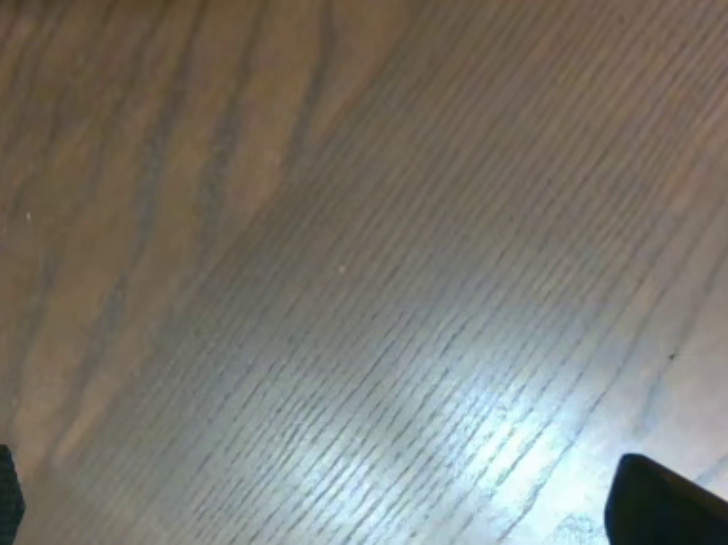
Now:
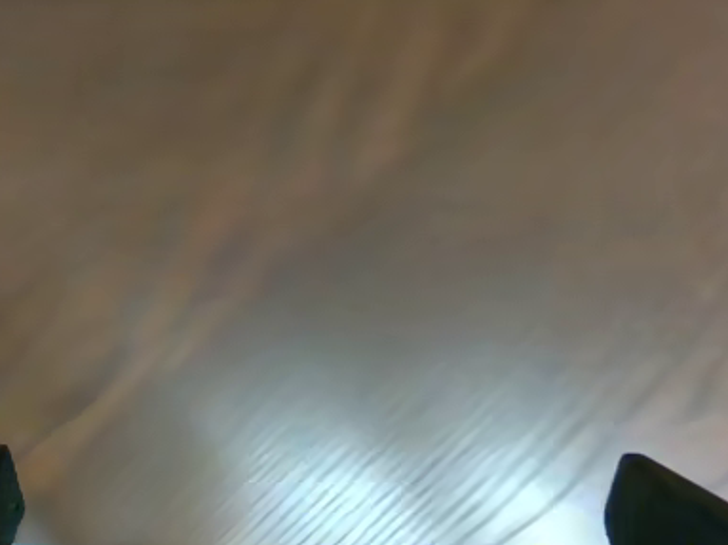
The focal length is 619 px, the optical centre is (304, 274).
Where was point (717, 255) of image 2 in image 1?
[646, 268]
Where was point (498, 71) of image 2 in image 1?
[373, 95]
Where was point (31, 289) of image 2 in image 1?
out of view
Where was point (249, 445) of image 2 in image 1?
[159, 529]
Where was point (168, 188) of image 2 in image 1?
[17, 274]
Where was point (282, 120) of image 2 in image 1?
[132, 183]
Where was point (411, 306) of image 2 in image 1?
[311, 366]
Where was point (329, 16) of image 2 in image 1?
[166, 57]
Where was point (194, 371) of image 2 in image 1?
[85, 461]
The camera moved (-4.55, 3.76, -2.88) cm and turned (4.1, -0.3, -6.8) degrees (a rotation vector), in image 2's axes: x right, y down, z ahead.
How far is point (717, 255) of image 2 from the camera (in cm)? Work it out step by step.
Match in image 1: (646, 268)
Lens distortion: small
Without the rotation = (646, 268) rotated by (-4.1, 0.3, 6.8) degrees = (647, 353)
Parallax in y = 353 − 255 = 98 px
Pixels from centre = 353 − 274 = 79 px
Depth = (focal length × move down − pixels from centre × move ahead) ÷ parallax = (619 × 3.76 − 79 × (-2.88)) ÷ 98 = (2327.44 − (-227.52)) ÷ 98 = 2554.96 ÷ 98 = 26.1 cm
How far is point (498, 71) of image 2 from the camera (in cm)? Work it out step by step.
Match in image 1: (373, 95)
Lens distortion: small
Without the rotation = (373, 95) rotated by (-4.1, 0.3, 6.8) degrees = (393, 151)
Parallax in x = 393 − 498 = -105 px
Pixels from centre = 393 − 304 = 89 px
Depth = (focal length × move right − pixels from centre × move ahead) ÷ parallax = (619 × (-4.55) − 89 × (-2.88)) ÷ (-105) = (-2816.45 − (-256.32)) ÷ (-105) = -2560.13 ÷ (-105) = 24.4 cm
